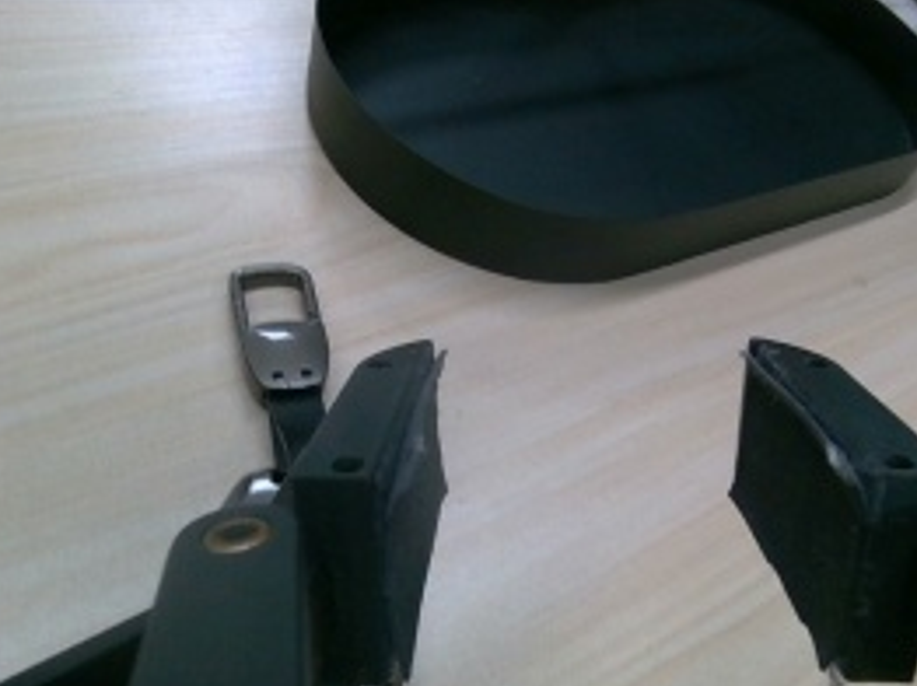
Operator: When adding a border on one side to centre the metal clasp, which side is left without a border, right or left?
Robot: right
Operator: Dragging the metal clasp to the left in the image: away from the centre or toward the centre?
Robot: away from the centre
